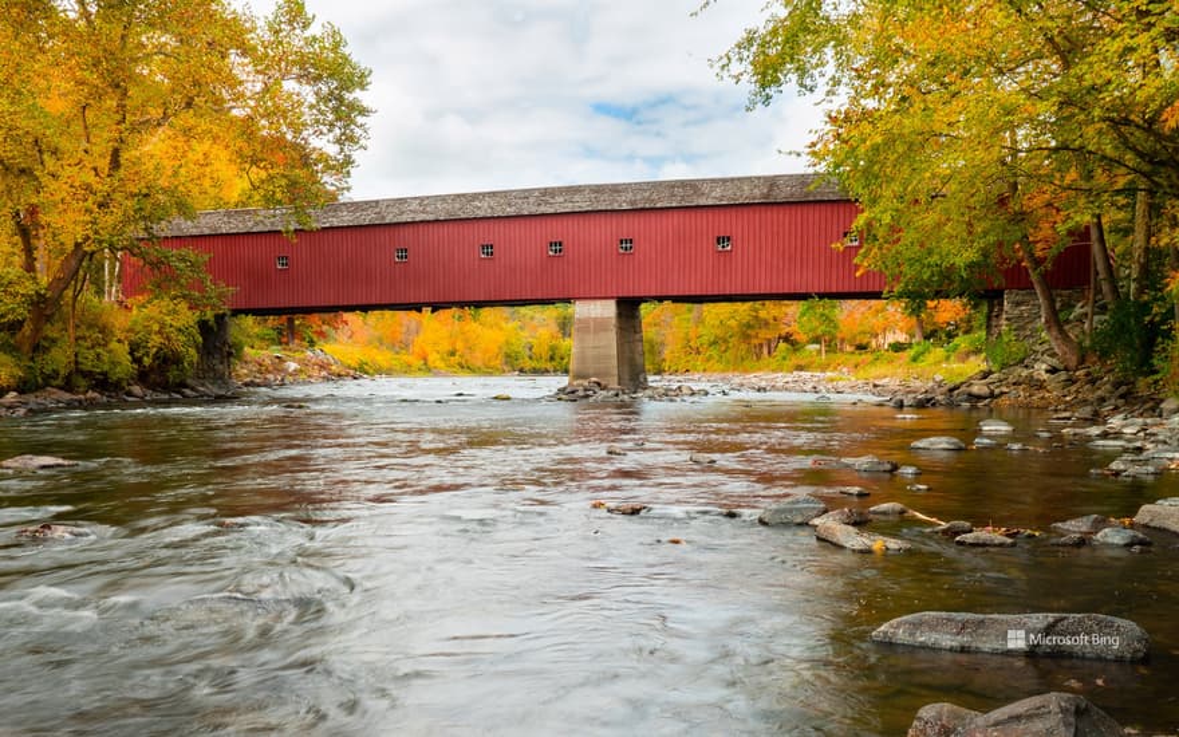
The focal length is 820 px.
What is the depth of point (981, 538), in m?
4.477
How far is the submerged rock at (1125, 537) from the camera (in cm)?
443.4
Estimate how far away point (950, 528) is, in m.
4.766
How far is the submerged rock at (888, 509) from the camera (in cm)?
534.0
